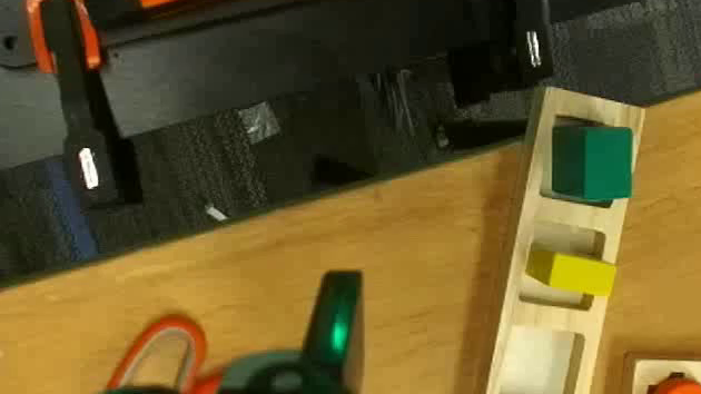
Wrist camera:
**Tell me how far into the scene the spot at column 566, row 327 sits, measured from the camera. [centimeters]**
38.5 cm.

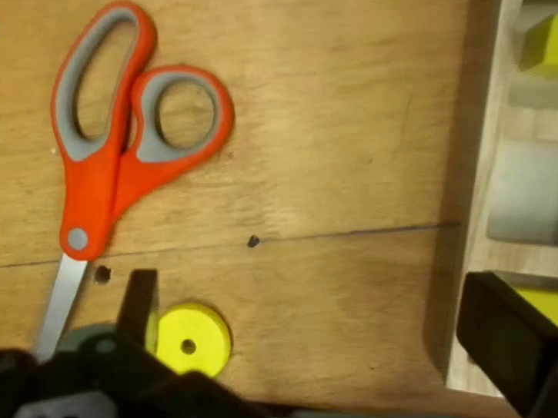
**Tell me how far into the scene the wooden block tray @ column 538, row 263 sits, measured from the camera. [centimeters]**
23.0 cm.

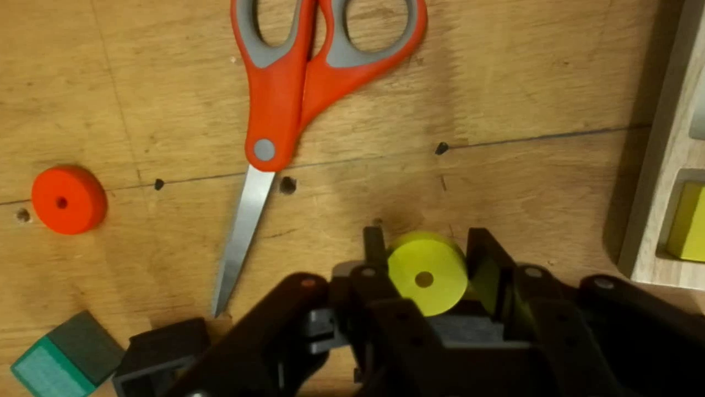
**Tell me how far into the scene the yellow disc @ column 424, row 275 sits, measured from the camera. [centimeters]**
16.2 cm.

